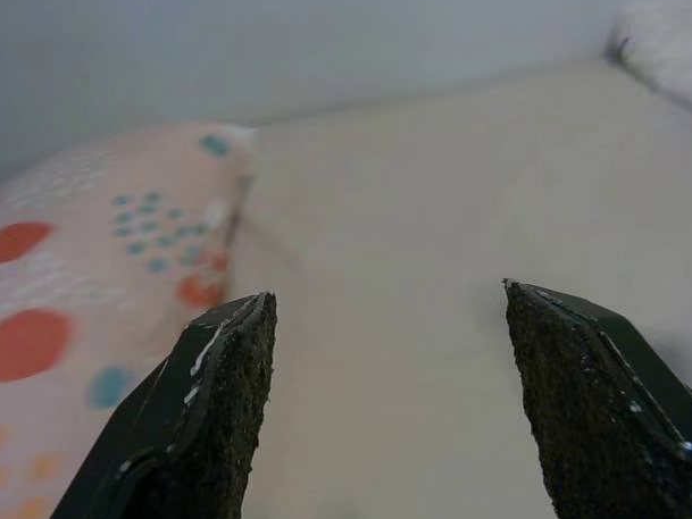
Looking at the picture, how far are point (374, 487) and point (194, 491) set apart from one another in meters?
0.350

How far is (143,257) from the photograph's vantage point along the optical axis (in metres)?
0.428

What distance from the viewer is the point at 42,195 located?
47.5 centimetres

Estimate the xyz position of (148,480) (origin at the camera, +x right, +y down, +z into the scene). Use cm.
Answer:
(-2.4, 2.7, 5.7)

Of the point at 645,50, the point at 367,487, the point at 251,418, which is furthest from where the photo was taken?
the point at 645,50

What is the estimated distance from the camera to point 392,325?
49.1 cm

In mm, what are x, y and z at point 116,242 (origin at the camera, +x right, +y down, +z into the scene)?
(-210, -16, 425)

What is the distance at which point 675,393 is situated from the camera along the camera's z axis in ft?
0.204

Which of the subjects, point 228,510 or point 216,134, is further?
point 216,134

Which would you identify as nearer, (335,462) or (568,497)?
(568,497)

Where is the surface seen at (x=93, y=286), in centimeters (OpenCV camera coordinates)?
(-20.9, 2.3, 38.6)

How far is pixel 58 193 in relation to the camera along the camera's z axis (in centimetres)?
47.1

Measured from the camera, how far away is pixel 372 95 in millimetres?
889

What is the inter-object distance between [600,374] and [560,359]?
0.039 ft

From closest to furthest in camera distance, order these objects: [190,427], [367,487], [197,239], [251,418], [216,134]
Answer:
[190,427]
[251,418]
[367,487]
[197,239]
[216,134]

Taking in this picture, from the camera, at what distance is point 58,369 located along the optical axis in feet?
1.084

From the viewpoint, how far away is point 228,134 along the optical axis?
0.640 meters

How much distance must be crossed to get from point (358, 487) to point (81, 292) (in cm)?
27.5

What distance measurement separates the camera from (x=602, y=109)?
767 mm

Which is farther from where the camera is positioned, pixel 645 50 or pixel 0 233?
pixel 645 50

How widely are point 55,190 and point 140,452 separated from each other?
510mm

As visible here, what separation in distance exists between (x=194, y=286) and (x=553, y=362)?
0.417m

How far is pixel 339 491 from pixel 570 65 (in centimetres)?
86.7
